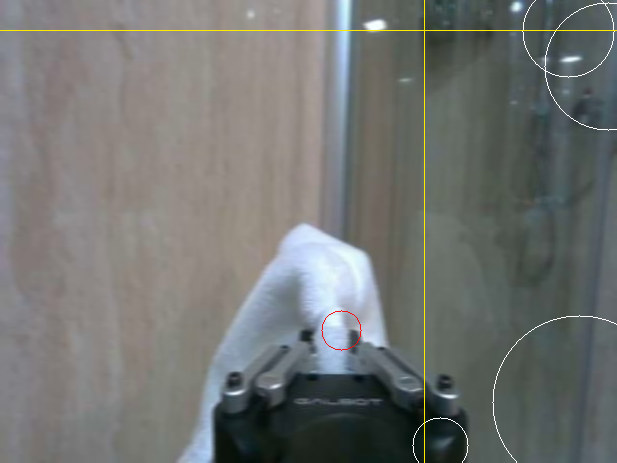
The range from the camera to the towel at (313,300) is 18.4 cm.
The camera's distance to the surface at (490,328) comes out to 45.2 cm.
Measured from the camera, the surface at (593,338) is 39.6 cm away.
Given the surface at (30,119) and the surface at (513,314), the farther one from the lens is the surface at (513,314).
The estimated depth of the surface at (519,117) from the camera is 42.9 cm.
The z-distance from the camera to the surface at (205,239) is 33.9 cm.
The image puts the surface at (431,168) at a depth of 48.6 cm.
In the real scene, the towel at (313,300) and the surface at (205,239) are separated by 19.5 cm, point to point.
